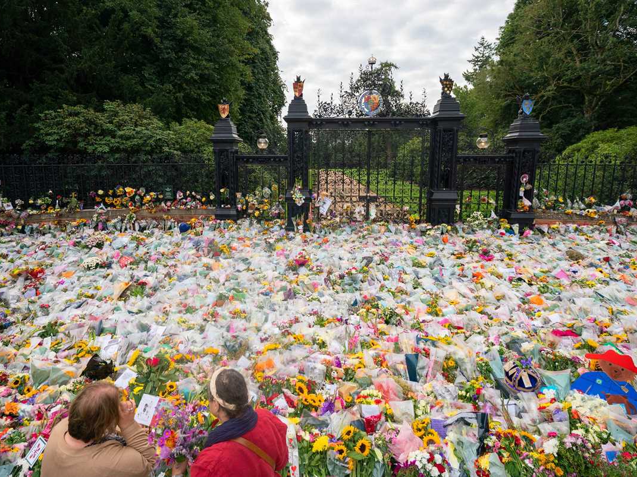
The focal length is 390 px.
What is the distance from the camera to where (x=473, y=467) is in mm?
2475

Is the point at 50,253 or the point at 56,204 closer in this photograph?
the point at 50,253

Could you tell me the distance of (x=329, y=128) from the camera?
929 centimetres

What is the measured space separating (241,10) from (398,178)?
12.8m

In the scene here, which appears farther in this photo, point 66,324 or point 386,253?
point 386,253

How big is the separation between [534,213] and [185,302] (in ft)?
27.3

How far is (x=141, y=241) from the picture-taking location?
27.2 ft

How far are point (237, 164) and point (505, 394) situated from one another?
8177mm

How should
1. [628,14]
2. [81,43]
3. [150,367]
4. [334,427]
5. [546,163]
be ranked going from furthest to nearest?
[628,14] > [81,43] > [546,163] > [150,367] > [334,427]

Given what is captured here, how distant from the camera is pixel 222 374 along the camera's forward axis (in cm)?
218

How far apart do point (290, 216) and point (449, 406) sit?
686 centimetres

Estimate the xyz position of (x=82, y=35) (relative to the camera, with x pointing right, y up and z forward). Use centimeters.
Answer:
(-814, 700, 1366)

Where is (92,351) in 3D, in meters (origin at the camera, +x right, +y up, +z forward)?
(-2.16, -1.08, 3.79)

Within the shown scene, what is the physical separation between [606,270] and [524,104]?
4.67 meters

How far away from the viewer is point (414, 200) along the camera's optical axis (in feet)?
46.5

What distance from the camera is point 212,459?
6.66ft

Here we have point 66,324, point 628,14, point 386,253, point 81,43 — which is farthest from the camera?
point 628,14

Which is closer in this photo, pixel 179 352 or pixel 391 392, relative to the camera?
pixel 391 392

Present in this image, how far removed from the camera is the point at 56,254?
7.38 m

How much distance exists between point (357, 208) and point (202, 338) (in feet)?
21.4

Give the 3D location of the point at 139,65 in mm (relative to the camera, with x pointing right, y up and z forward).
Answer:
(-7448, 7206, 16459)

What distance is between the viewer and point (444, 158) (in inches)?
362

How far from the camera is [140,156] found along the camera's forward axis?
10.9m
